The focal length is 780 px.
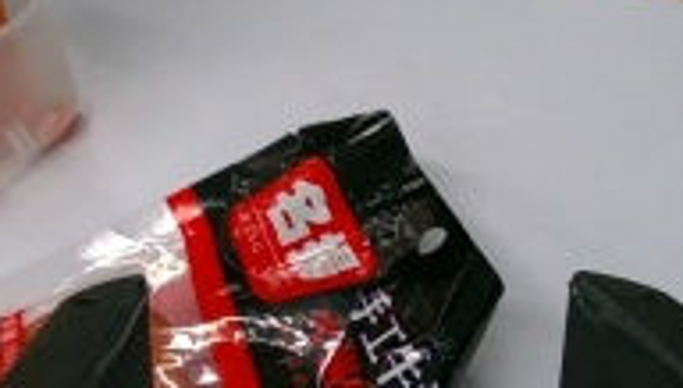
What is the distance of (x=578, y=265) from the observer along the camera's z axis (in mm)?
202

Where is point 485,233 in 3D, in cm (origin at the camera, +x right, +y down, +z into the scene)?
(3.9, 1.1, 21.6)

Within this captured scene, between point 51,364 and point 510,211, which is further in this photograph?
point 510,211

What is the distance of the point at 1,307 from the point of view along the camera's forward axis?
0.694 feet

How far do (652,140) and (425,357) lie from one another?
109 mm

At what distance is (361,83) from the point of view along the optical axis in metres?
0.278

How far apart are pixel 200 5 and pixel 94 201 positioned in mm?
122

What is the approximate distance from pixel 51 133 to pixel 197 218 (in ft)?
0.310

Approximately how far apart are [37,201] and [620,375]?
0.743 feet

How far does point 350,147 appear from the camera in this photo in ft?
0.704

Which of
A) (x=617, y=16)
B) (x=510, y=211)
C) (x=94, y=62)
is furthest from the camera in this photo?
(x=94, y=62)

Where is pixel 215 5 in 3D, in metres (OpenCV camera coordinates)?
(-0.055, -0.081, 0.342)

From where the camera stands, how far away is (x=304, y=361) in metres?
0.173

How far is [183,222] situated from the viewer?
219 mm

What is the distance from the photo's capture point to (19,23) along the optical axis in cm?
25.2

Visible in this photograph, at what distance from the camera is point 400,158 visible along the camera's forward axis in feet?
0.691

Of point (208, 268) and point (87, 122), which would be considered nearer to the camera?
point (208, 268)

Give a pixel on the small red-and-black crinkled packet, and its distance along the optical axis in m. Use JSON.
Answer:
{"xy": [289, 336], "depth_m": 0.179}
